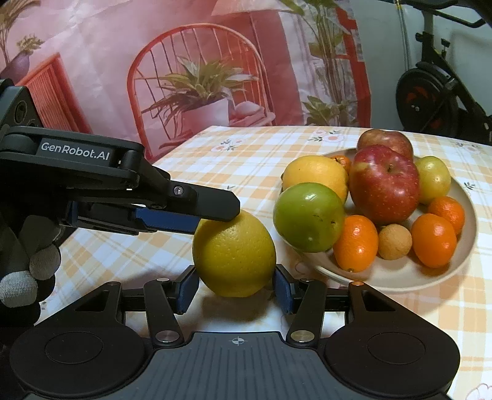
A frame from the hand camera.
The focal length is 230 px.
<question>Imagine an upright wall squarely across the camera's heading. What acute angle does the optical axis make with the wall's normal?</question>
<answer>roughly 33 deg</answer>
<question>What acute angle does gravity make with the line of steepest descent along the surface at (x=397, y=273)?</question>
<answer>roughly 85 deg</answer>
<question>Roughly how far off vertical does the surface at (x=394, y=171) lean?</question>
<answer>roughly 73 deg</answer>
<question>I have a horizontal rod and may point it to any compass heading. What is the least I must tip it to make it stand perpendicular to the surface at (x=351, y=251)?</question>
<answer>roughly 40 deg</answer>
